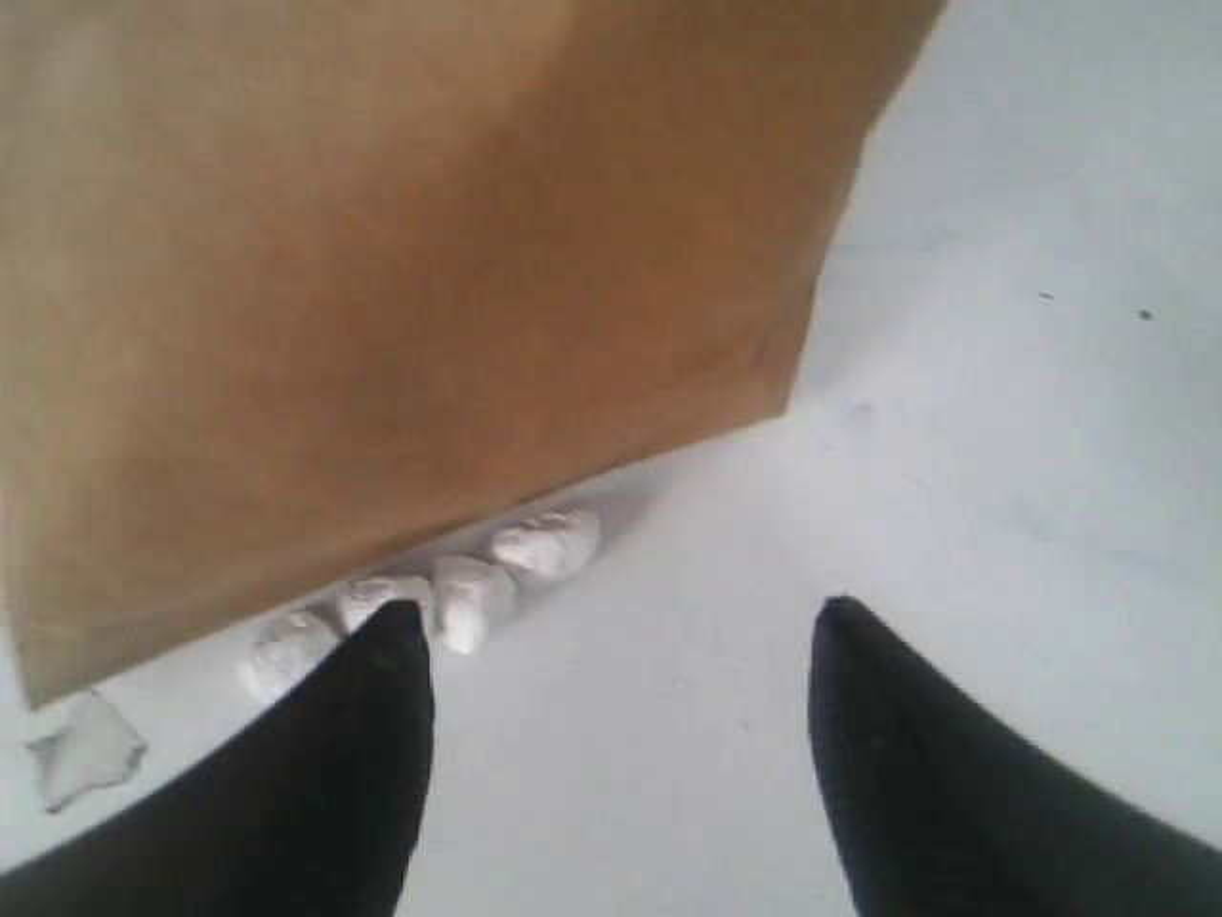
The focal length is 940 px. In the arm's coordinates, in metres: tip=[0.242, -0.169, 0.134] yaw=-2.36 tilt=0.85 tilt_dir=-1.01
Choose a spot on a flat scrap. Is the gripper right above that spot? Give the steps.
Flat scrap: at (77, 746)
Going straight down, the gripper lands at: (492, 771)
Offset right in the picture ≈ -0.093 m
Offset up in the picture ≈ 0.003 m
Picture right, in the arm's axes = (cos(yaw), sin(yaw)) = (cos(-2.36), sin(-2.36)) = (-0.710, -0.704)
Picture up, in the arm's axes = (-sin(yaw), cos(yaw)) = (0.704, -0.710)
Move = offset right × picture right + offset up × picture up = -0.093 × (-0.710, -0.704) + 0.003 × (0.704, -0.710) = (0.068, 0.063) m
Target = tip + move = (0.242, -0.169) + (0.068, 0.063) = (0.310, -0.106) m
Length of the move = √(0.068² + 0.063²) = 0.093 m
Lined up (within 0.02 m)? 0.093 ≥ 0.02, so no
